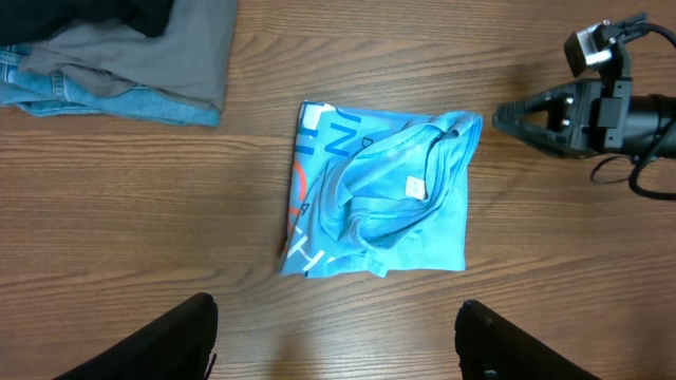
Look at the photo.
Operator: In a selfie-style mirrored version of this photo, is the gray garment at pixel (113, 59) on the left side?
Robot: no
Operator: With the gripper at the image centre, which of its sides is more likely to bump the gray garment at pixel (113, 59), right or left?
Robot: left
